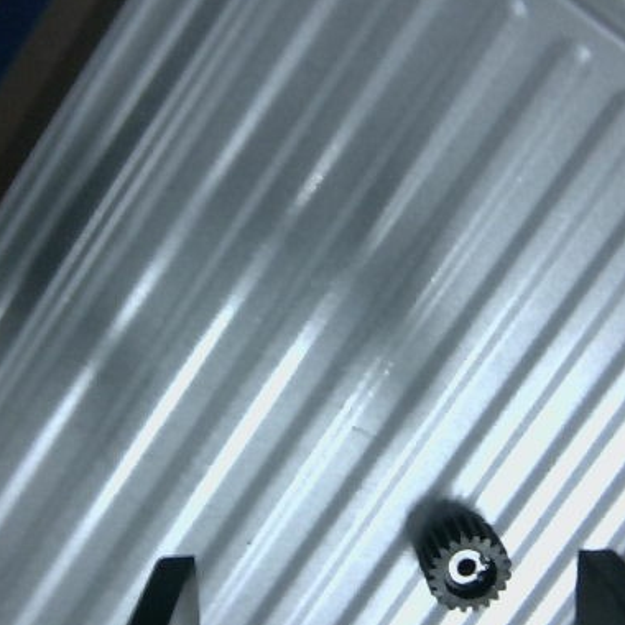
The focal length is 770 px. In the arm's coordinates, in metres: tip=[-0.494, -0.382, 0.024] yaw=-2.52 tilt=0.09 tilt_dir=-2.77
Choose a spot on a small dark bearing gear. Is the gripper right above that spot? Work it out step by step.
Small dark bearing gear: pixel (464, 561)
Going straight down, the gripper lands at: (361, 512)
Gap right in the picture: about 0.026 m
Gap up in the picture: about -0.013 m
Picture right, in the arm's axes = (cos(yaw), sin(yaw)) = (cos(-2.52), sin(-2.52)) = (-0.813, -0.582)
Picture up, in the arm's axes = (-sin(yaw), cos(yaw)) = (0.582, -0.813)
Move = gap right * picture right + gap up * picture up = 0.026 * (-0.813, -0.582) + (-0.013) * (0.582, -0.813) = (-0.029, -0.005) m
Target = tip + move = (-0.494, -0.382) + (-0.029, -0.005) = (-0.523, -0.387) m
Length of the move = sqrt((-0.029)^2 + (-0.005)^2) = 0.029 m
Lined up (within 0.02 m)? 0.029 >= 0.02, so no
